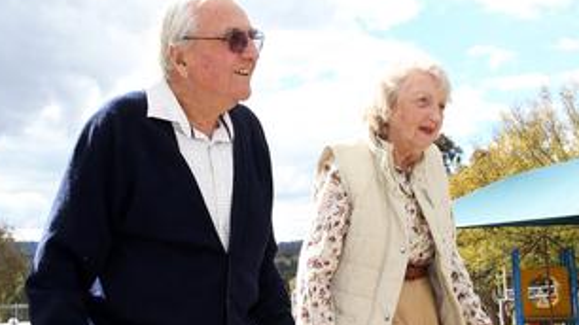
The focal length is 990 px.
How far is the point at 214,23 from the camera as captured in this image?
8.80ft

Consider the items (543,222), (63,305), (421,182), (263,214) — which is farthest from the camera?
(543,222)

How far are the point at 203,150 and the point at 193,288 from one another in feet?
1.31

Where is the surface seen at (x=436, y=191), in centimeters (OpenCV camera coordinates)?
(57, 12, 390)

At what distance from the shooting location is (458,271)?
3.99 m

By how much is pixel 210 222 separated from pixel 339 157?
4.27 feet

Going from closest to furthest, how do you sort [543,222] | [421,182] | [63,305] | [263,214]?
1. [63,305]
2. [263,214]
3. [421,182]
4. [543,222]

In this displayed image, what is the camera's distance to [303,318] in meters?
3.67

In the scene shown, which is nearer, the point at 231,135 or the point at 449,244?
the point at 231,135

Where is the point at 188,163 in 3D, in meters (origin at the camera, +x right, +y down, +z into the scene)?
(-0.27, 0.00, 2.65)

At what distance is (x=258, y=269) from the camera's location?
9.48ft

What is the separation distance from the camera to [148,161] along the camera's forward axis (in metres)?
2.58

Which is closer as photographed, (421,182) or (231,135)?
(231,135)

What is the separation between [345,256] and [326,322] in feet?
0.87

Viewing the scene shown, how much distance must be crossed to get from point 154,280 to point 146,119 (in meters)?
0.43

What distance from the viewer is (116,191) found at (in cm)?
254

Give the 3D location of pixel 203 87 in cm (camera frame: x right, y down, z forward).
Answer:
(-23, -20, 267)

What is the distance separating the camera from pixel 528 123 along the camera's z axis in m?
32.1

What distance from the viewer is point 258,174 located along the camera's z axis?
294 cm

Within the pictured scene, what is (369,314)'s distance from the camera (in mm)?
3601

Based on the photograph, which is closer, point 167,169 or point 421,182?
point 167,169

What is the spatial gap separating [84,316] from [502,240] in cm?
2312

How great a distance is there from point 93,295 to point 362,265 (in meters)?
1.36
